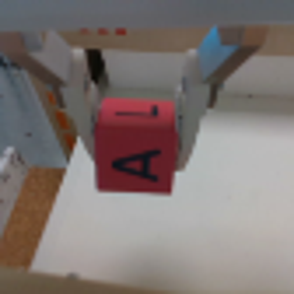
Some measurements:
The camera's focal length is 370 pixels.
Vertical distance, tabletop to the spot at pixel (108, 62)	34 mm
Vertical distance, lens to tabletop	272 mm
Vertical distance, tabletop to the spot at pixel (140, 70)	25 mm
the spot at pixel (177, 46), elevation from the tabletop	75 mm
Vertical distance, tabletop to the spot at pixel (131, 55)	43 mm
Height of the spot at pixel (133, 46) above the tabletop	73 mm
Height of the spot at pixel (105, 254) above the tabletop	0 mm
